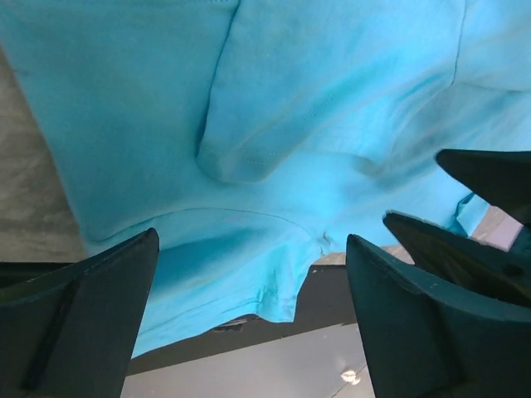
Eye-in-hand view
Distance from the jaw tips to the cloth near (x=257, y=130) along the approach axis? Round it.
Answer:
Approximately 0.06 m.
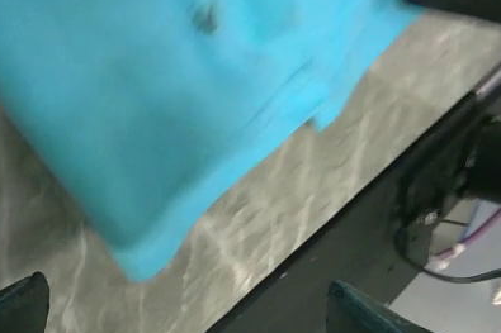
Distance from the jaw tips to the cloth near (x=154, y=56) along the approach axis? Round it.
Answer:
Approximately 0.07 m.
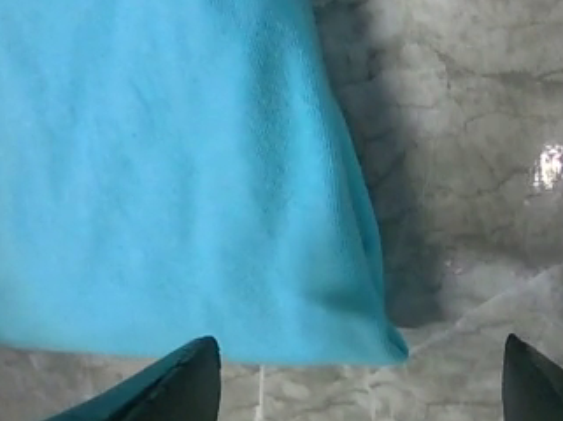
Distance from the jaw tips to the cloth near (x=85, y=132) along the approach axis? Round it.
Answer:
Approximately 0.07 m.
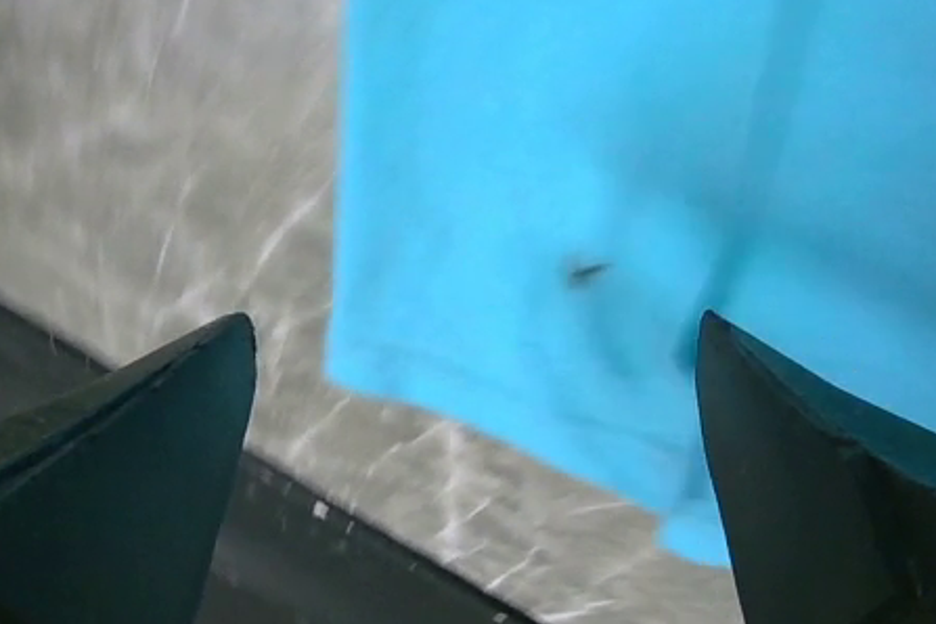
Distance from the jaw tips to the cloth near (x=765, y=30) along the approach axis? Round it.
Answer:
Approximately 0.08 m.
